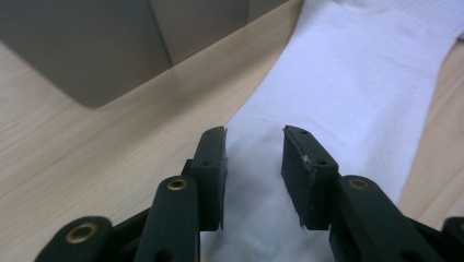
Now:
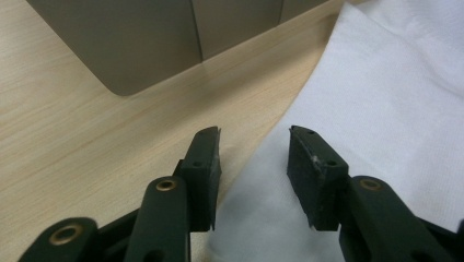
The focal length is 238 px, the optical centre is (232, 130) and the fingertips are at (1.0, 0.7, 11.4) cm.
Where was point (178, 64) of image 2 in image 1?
[147, 72]
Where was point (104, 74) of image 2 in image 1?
[69, 88]
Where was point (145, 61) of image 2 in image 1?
[111, 72]
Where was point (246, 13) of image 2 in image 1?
[212, 16]
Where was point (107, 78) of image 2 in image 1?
[73, 91]
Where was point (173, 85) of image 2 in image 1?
[144, 93]
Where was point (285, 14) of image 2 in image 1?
[251, 14]
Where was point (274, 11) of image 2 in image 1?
[239, 12]
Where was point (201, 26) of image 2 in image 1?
[166, 32]
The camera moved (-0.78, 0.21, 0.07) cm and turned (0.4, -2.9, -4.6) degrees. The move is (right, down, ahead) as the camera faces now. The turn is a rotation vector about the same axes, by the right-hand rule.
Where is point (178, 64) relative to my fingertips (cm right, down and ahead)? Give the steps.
Same point in image 1: (147, 72)
Lens distortion: small
Without the rotation = (147, 72) rotated by (-0.4, 2.9, 4.6) degrees = (165, 69)
Parallax in x = 165 - 178 = -13 px
Pixels from centre = 165 - 232 = -67 px
Depth = (focal length * move right - pixels from centre * move ahead) / parallax = (238 * (-0.78) - (-67) * 0.07) / (-13) = (-185.64 - (-4.69)) / (-13) = -180.95 / (-13) = 13.9 cm
Right of the camera = (x - centre x) * depth / focal length = (178 - 232) * 13.9 / 238 = -3.2 cm
Down from the camera = (y - centre y) * depth / focal length = (64 - 130) * 13.9 / 238 = -3.9 cm
Offset = (right, down, depth) - fingertips = (-3.2, -3.9, 13.9) - (1.0, 0.7, 11.4) = (-4.2, -4.6, 2.5) cm
Would the fingertips close on that exact spot? no
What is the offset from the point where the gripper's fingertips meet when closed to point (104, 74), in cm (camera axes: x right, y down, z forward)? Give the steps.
Same point in image 1: (69, 88)
Lens distortion: small
Without the rotation = (69, 88) rotated by (-0.4, 2.9, 4.6) degrees = (90, 79)
Parallax in x = 90 - 104 = -14 px
Pixels from centre = 90 - 232 = -142 px
Depth = (focal length * move right - pixels from centre * move ahead) / parallax = (238 * (-0.78) - (-142) * 0.07) / (-14) = (-185.64 - (-9.94)) / (-14) = -175.7 / (-14) = 12.5 cm
Right of the camera = (x - centre x) * depth / focal length = (104 - 232) * 12.5 / 238 = -6.7 cm
Down from the camera = (y - centre y) * depth / focal length = (74 - 130) * 12.5 / 238 = -2.9 cm
Offset = (right, down, depth) - fingertips = (-6.7, -2.9, 12.5) - (1.0, 0.7, 11.4) = (-7.7, -3.6, 1.1) cm
Would the fingertips close on that exact spot? no
